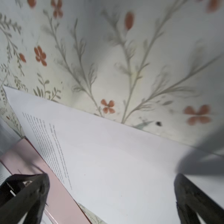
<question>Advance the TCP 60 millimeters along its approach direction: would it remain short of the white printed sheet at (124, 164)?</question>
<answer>no</answer>
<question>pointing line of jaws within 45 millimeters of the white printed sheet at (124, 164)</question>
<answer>yes</answer>
